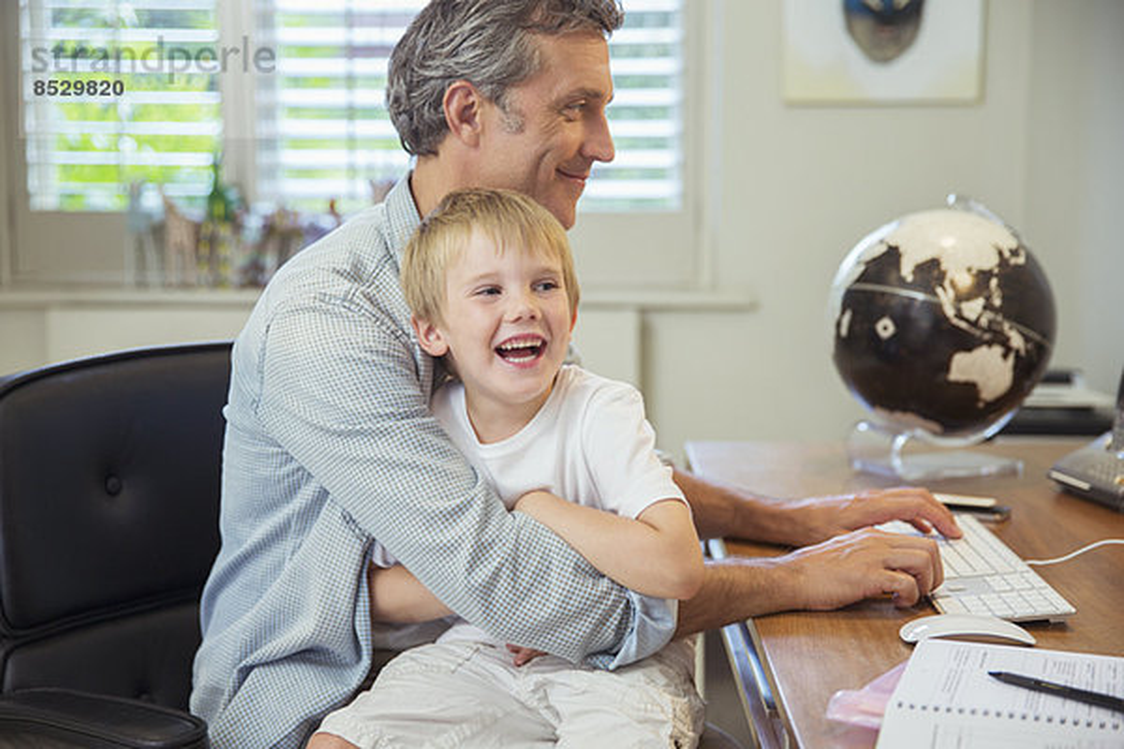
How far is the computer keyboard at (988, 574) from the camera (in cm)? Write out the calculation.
Edge pixels: (878, 526), (1075, 613)
Real size ~ 24.1 cm
Size in the image = sqrt((1075 - 878)**2 + (613 - 526)**2) = 215 px
Focal length ~ 1180 px
Depth = focal length * real size / size in the image = 1180 * 24.1 / 215 = 132.3 cm
